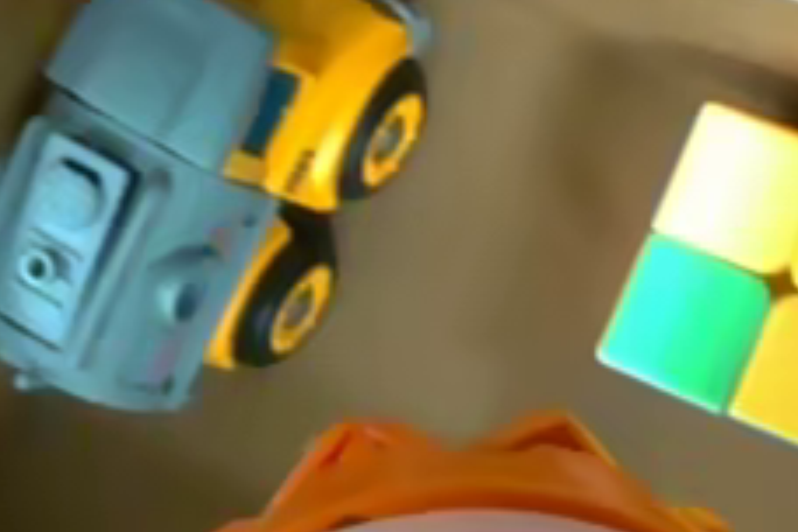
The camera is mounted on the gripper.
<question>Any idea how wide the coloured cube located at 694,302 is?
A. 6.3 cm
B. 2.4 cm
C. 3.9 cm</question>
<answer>B.</answer>
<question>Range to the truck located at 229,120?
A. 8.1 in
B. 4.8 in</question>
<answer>A.</answer>
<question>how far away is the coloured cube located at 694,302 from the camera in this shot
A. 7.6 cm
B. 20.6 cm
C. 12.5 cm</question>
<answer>B.</answer>
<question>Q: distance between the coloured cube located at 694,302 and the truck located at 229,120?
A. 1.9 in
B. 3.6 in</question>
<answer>B.</answer>
